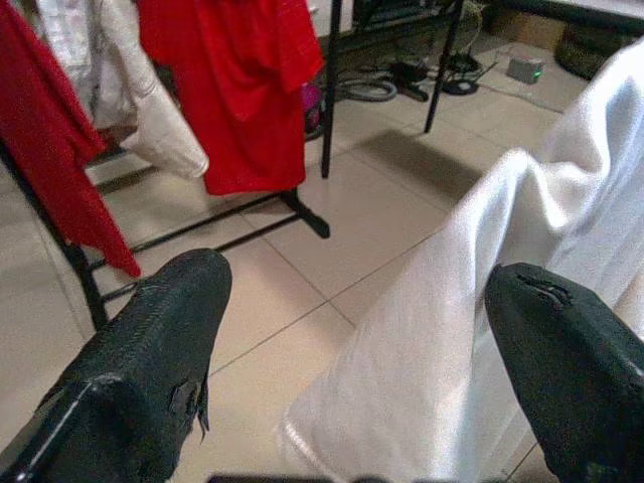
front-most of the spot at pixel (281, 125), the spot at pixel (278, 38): The spot at pixel (278, 38).
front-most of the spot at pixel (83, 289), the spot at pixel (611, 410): The spot at pixel (611, 410).
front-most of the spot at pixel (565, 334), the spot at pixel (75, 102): The spot at pixel (565, 334).
